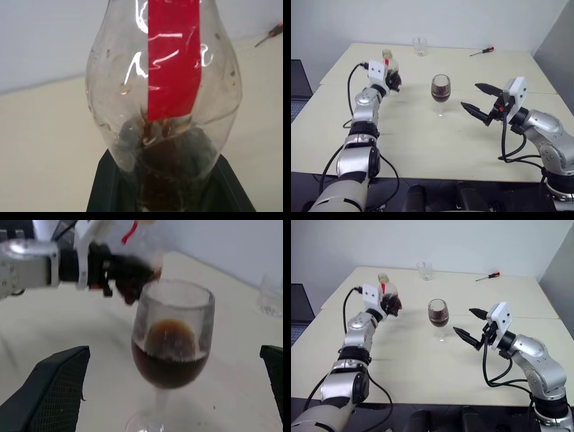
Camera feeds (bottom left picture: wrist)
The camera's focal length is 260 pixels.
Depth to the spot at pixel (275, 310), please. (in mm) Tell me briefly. The spot at pixel (275, 310) sits 579 millimeters from the camera.
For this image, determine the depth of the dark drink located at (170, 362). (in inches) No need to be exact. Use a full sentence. Measured from the camera, the dark drink located at (170, 362) is 8 inches away.
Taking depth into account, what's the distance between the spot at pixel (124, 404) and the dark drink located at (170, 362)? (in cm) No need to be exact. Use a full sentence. A string stretched from the spot at pixel (124, 404) to the dark drink located at (170, 362) would measure 16 centimeters.
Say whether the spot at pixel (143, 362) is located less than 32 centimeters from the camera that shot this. Yes
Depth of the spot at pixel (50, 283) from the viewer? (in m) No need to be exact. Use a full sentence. Along the camera's viewing axis, the spot at pixel (50, 283) is 0.36 meters out.
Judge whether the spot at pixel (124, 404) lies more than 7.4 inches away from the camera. Yes
